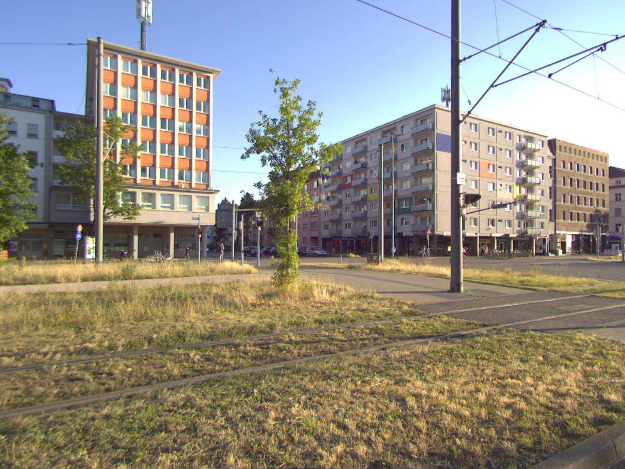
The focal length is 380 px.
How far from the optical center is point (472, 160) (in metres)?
61.1

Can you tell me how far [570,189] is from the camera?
7531 centimetres

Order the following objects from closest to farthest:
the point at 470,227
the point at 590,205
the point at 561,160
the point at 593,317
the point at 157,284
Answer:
the point at 593,317 → the point at 157,284 → the point at 470,227 → the point at 561,160 → the point at 590,205

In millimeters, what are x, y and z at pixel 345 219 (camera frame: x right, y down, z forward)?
(6233, -2746, 73099)

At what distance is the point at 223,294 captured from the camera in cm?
1040

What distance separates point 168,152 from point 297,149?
128 ft

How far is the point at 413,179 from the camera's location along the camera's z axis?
58951mm

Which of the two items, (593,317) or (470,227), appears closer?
(593,317)

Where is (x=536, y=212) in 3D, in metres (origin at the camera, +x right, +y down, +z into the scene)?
(38.50, -3.74, 67.29)

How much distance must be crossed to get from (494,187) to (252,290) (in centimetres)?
6110

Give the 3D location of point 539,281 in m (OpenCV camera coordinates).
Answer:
(7.93, 1.57, 13.65)

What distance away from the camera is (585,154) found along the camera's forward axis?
78982 millimetres

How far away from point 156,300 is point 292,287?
3440 millimetres

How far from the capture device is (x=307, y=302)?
9.38 meters

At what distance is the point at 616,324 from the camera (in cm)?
701

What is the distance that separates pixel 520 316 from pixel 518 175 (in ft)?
220

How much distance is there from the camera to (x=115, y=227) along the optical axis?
47.7m

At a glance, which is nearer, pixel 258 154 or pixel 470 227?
pixel 258 154

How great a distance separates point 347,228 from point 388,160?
1507 cm

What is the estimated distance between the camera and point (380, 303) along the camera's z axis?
924 centimetres

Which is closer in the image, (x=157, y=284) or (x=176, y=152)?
(x=157, y=284)

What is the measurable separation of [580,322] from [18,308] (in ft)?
37.6

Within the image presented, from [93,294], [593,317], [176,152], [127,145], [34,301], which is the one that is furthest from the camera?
[176,152]
